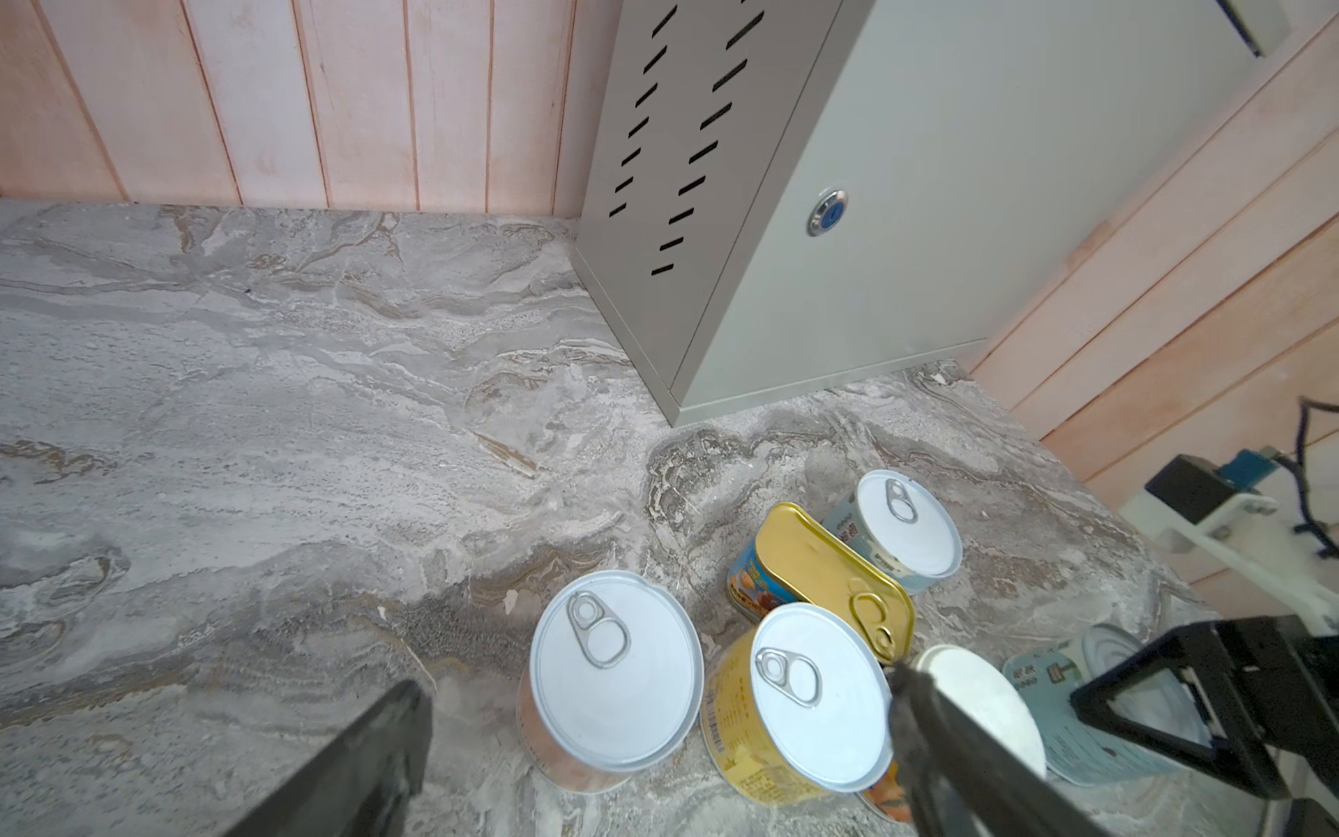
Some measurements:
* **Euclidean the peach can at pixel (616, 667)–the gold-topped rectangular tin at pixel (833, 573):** 5.8 inches.
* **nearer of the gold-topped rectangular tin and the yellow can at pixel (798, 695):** The yellow can.
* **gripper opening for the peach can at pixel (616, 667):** 2.9 inches.
